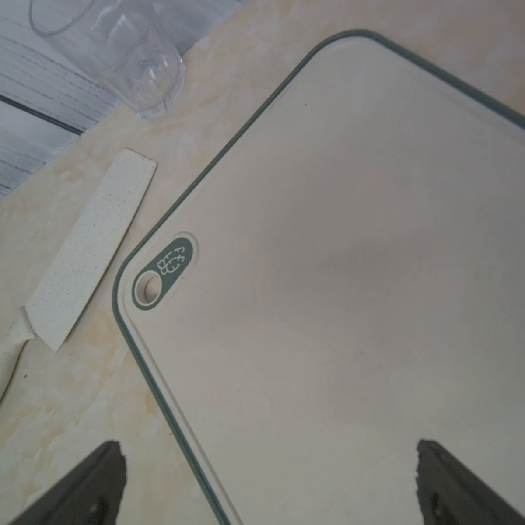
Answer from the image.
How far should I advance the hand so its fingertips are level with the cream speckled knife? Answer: about 17.3 cm
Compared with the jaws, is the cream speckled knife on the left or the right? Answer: left
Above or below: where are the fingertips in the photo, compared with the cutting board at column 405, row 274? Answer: below
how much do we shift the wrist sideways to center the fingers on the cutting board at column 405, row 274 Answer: 8.0 cm to the right
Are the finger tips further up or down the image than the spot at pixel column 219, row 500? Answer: up
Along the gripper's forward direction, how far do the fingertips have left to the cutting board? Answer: about 9.9 cm
